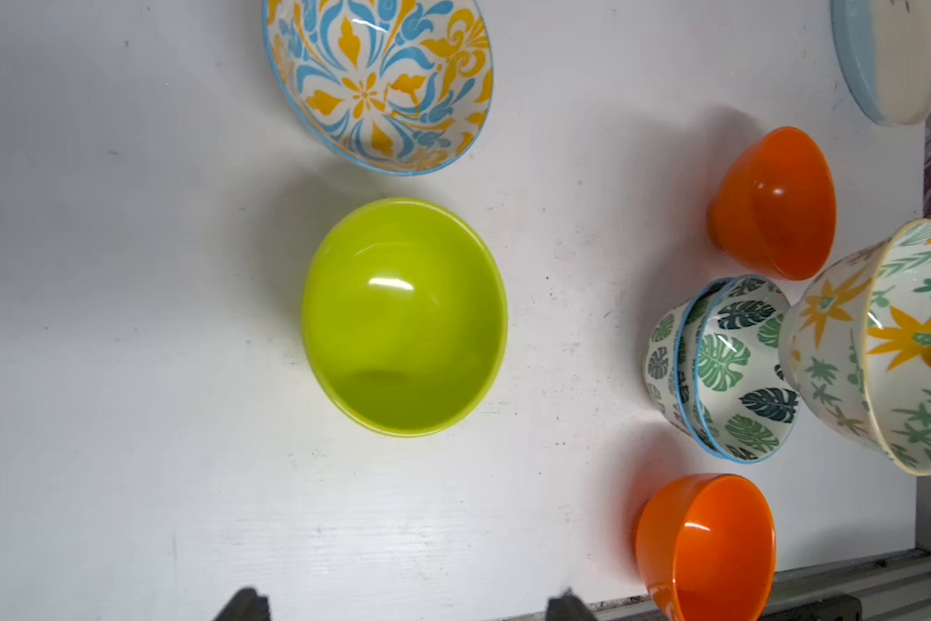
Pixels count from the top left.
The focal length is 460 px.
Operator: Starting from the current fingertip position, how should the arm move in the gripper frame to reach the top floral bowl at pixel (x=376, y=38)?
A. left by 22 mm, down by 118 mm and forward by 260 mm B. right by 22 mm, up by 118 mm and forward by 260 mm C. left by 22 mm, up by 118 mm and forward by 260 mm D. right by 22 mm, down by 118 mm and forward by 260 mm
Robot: C
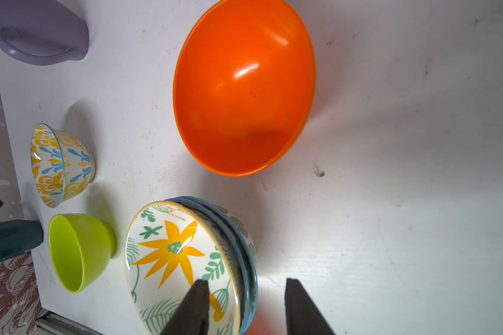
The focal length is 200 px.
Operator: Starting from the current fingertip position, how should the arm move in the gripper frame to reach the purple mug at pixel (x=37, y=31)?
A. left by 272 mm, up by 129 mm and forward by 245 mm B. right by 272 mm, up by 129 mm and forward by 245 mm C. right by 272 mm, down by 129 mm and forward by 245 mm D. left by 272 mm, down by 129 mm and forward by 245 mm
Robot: A
